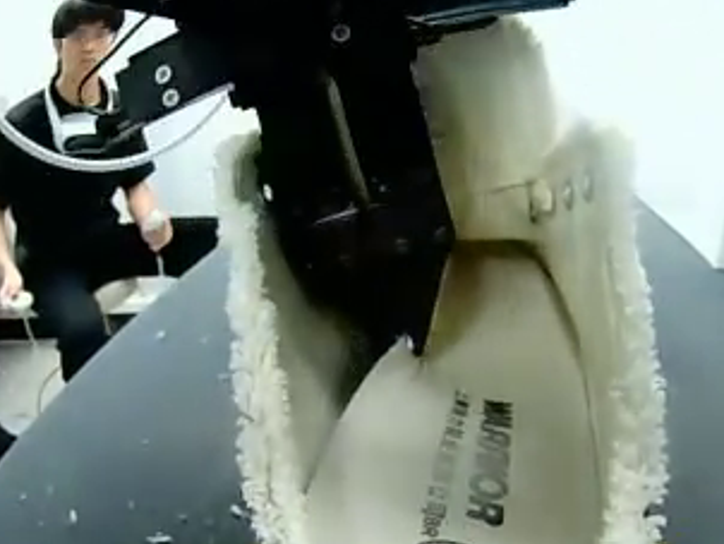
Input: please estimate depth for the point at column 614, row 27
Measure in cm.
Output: 123.1 centimeters
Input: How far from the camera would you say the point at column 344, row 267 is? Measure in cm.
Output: 14.2 centimeters
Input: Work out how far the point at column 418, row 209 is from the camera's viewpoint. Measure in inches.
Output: 5.4 inches
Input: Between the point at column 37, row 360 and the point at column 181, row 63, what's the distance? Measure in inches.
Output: 87.5 inches
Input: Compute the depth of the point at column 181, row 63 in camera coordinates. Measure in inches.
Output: 4.9 inches
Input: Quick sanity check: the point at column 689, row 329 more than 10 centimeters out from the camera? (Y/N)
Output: Y
